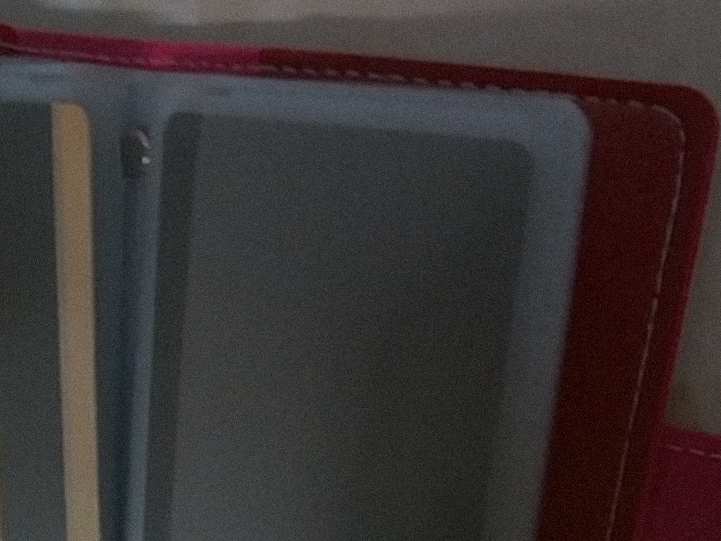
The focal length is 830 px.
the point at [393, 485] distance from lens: 4.0 inches
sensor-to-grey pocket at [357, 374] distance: 4.0 inches
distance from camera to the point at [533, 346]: 3.7 inches
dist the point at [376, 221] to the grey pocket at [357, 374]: 0.8 inches
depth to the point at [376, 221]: 4.0 inches
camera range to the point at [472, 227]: 3.8 inches
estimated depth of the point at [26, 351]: 4.7 inches
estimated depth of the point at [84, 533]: 4.7 inches
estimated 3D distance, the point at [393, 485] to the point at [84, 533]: 2.0 inches
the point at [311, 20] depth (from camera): 4.7 inches
